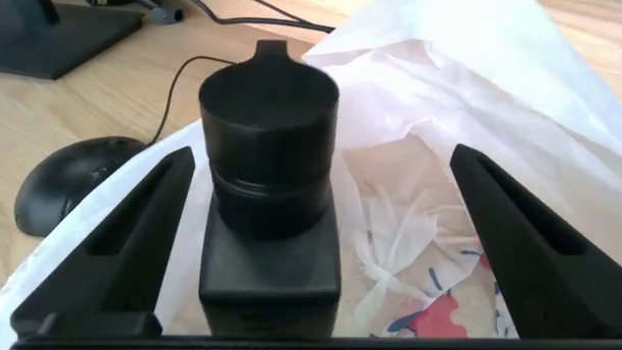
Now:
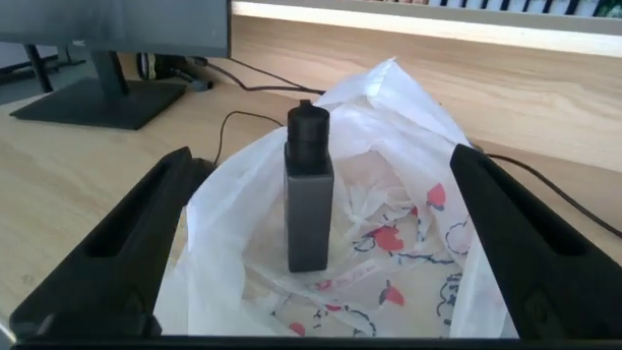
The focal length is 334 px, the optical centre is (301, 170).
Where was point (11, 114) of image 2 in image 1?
out of view
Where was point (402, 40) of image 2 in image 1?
out of view
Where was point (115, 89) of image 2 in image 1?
[37, 15]
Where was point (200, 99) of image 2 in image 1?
[162, 36]
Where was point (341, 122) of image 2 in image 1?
[363, 86]
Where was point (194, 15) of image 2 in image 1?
out of view
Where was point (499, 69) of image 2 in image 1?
out of view
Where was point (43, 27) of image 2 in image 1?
out of view
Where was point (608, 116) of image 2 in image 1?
out of view
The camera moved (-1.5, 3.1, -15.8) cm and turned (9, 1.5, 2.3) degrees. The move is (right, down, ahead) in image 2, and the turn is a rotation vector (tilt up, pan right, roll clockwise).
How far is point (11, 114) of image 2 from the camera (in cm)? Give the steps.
In image 1: out of view, so can't triangulate
Depth ≈ 52.5 cm
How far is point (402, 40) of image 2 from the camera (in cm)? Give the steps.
In image 1: out of view, so can't triangulate
Depth ≈ 45.6 cm
